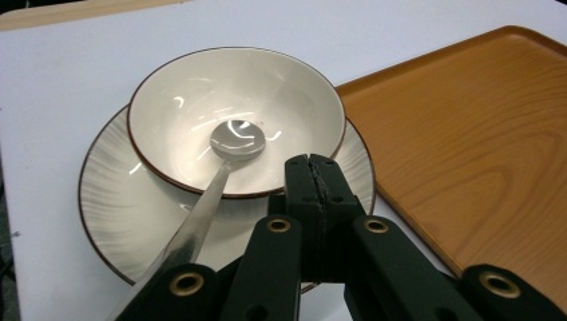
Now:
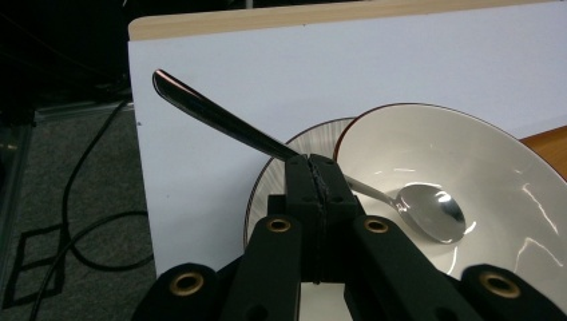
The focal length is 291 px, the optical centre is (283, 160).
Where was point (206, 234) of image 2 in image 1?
[67, 195]
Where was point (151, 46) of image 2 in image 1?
[16, 36]
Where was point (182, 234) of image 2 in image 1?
[43, 198]
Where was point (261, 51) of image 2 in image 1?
[136, 31]
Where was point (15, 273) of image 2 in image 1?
out of view
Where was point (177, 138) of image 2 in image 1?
[42, 118]
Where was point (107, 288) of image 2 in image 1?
hidden
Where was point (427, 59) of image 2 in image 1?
[299, 21]
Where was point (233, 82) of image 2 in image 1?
[105, 62]
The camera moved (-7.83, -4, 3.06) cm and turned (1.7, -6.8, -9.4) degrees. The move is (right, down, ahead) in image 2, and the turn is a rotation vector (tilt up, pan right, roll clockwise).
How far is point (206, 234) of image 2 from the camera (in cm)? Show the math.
Match in image 1: (67, 195)
Lens distortion: small
Corrected for the turn = (67, 195) rotated by (-1.7, 6.8, 9.4) degrees = (113, 170)
Parallax in x = 113 - 206 = -93 px
Pixels from centre = 113 - 283 = -170 px
Depth = (focal length * move right - pixels from centre * move ahead) / parallax = (291 * (-7.83) - (-170) * 3.06) / (-93) = (-2278.53 - (-520.2)) / (-93) = -1758.33 / (-93) = 18.9 cm
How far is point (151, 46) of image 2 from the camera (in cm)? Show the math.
Match in image 1: (16, 36)
Lens distortion: small
Corrected for the turn = (16, 36) rotated by (-1.7, 6.8, 9.4) degrees = (96, 22)
Parallax in x = 96 - 151 = -55 px
Pixels from centre = 96 - 283 = -187 px
Depth = (focal length * move right - pixels from centre * move ahead) / parallax = (291 * (-7.83) - (-187) * 3.06) / (-55) = (-2278.53 - (-572.22)) / (-55) = -1706.31 / (-55) = 31.0 cm
